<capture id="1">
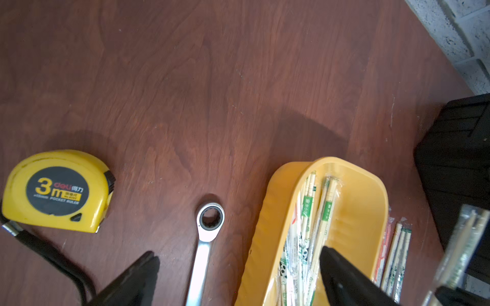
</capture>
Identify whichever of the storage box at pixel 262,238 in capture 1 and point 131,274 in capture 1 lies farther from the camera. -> the storage box at pixel 262,238 in capture 1
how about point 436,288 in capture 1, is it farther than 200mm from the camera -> yes
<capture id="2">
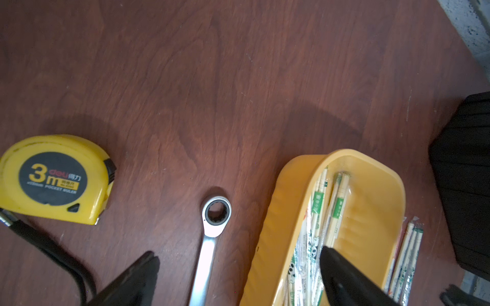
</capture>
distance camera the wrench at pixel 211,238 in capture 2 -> 182mm
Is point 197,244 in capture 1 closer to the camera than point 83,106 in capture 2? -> no
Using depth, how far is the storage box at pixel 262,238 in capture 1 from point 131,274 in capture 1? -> 148mm
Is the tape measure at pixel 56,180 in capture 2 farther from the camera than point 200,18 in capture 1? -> no
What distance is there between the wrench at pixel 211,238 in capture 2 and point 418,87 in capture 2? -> 424mm
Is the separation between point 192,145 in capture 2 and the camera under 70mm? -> no
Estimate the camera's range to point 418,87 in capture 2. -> 310mm
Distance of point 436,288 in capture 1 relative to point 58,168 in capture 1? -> 792mm
